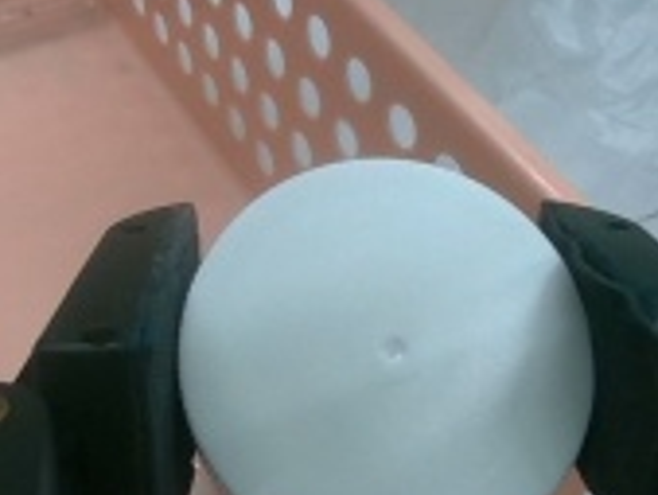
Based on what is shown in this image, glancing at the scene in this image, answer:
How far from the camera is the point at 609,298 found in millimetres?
89

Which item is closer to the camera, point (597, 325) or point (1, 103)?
point (597, 325)

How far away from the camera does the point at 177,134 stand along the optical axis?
0.830 feet

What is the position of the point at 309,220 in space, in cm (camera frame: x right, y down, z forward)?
(-0.2, -0.3, 9.7)

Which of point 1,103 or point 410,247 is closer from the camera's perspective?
point 410,247

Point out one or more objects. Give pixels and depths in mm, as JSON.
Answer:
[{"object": "white bottle", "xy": [387, 391], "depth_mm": 89}]

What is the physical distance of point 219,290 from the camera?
0.094 meters

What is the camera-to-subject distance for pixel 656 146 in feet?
0.885

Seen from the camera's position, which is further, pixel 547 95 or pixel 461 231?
pixel 547 95

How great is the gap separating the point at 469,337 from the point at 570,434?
1.5 centimetres

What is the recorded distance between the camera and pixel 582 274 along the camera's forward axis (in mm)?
94

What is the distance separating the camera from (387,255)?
0.311 ft

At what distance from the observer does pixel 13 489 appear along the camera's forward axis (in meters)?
0.064

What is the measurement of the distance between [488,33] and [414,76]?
14.9cm

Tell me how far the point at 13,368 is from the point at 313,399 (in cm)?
13.2

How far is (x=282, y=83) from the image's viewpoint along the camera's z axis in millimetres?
199

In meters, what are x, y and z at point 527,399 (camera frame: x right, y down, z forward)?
(0.021, 0.016, 0.090)
